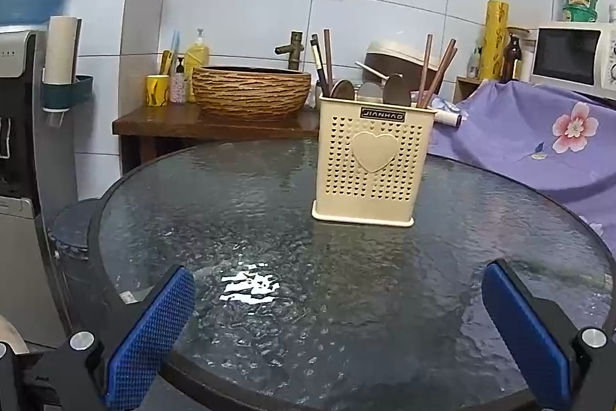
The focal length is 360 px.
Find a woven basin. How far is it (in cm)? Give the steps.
Pixel: (250, 93)
Opposite edges: (249, 121), (252, 68)
Span in the image = √((252 − 249)² + (121 − 68)²) = 53 px
Real span ≈ 15.3 cm
Depth = focal length × real span ÷ span in the image = 360 × 15.3 ÷ 53 = 103.9 cm
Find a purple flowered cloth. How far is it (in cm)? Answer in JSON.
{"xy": [604, 154], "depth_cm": 74.8}
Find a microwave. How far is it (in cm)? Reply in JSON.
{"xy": [574, 55], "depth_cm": 98.5}
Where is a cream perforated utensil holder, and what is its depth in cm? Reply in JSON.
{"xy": [370, 166], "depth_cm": 44.0}
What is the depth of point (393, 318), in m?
0.287
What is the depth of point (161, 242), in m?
0.352
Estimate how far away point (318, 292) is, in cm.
31.2
